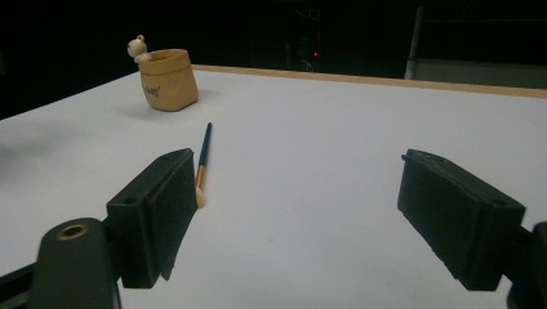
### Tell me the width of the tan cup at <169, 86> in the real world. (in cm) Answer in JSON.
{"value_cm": 7.6}

